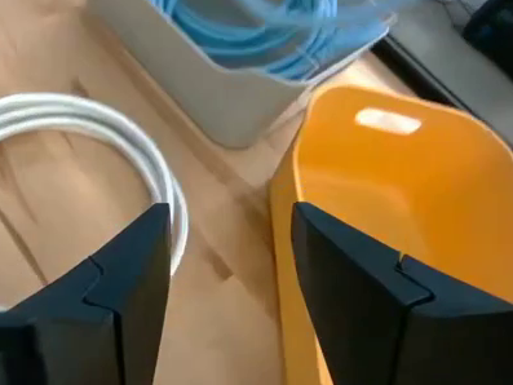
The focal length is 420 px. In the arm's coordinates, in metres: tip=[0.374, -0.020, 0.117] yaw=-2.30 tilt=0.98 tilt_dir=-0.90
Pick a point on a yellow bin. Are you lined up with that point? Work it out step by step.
Yellow bin: at (397, 163)
Spot straight below the gripper: (154, 332)
Error right in the image ≈ 0.162 m
Error up in the image ≈ 0.117 m
Image right, in the arm's axes = (cos(yaw), sin(yaw)) = (cos(-2.30), sin(-2.30)) = (-0.666, -0.746)
Image up, in the arm's axes = (-sin(yaw), cos(yaw)) = (0.746, -0.666)
Move = error right × image right + error up × image up = 0.162 × (-0.666, -0.746) + 0.117 × (0.746, -0.666) = (-0.021, -0.199) m
New position = tip + move = (0.374, -0.020) + (-0.021, -0.199) = (0.353, -0.219) m
Distance to move = √((-0.021)² + (-0.199)²) = 0.200 m
Lined up (within 0.02 m)? 0.200 ≥ 0.02, so no
